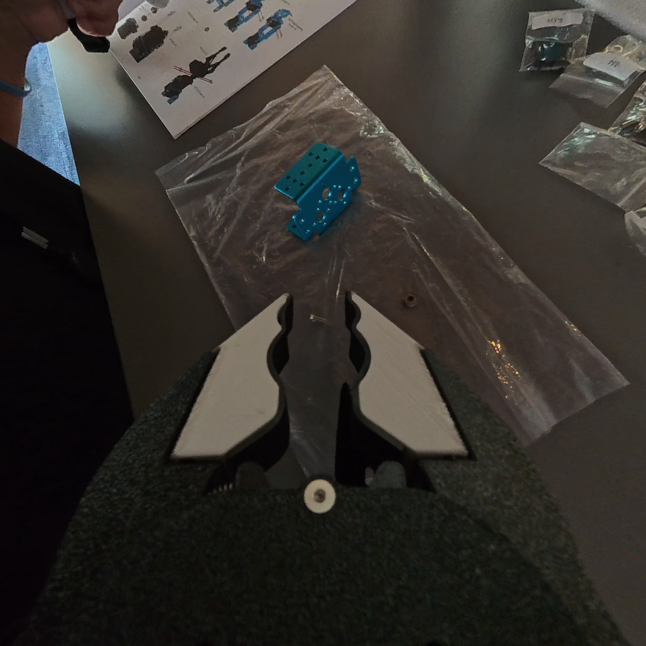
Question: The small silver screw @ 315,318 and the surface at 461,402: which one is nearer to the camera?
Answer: the surface at 461,402

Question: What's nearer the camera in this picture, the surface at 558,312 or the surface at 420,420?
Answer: the surface at 420,420

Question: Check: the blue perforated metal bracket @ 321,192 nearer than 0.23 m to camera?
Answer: yes

